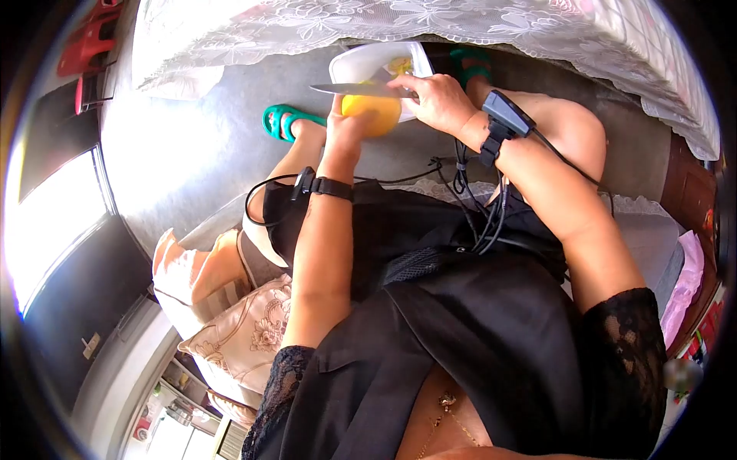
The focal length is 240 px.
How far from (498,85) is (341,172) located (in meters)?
0.639

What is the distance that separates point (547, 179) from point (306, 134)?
60.2cm

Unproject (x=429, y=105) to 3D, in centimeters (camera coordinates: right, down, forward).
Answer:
(7.7, -16.9, 28.9)

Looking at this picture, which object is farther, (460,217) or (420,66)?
(420,66)

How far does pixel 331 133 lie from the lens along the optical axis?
359 mm

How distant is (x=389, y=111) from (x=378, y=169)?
428 millimetres

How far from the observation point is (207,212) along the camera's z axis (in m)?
1.031

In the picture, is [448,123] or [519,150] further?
[448,123]

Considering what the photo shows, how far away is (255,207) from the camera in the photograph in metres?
0.355

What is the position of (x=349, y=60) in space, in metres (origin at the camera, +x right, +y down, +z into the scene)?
(-0.057, -0.390, 0.447)

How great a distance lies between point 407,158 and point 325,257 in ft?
1.773

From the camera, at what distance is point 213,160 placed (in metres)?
0.876

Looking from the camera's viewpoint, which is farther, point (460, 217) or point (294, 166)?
point (294, 166)

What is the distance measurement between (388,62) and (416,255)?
0.511m

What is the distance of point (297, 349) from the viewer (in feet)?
0.739

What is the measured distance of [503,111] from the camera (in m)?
0.229

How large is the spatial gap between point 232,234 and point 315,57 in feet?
2.021

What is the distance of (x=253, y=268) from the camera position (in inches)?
20.11

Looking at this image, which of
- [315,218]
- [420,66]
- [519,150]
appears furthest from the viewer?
[420,66]

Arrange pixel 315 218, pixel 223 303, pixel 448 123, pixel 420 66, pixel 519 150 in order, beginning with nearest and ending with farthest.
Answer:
pixel 519 150
pixel 448 123
pixel 315 218
pixel 420 66
pixel 223 303

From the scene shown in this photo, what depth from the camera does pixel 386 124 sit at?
1.270 ft

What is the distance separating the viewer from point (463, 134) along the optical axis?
0.962 ft

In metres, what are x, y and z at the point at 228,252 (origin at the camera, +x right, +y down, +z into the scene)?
(-0.335, 0.056, 0.471)
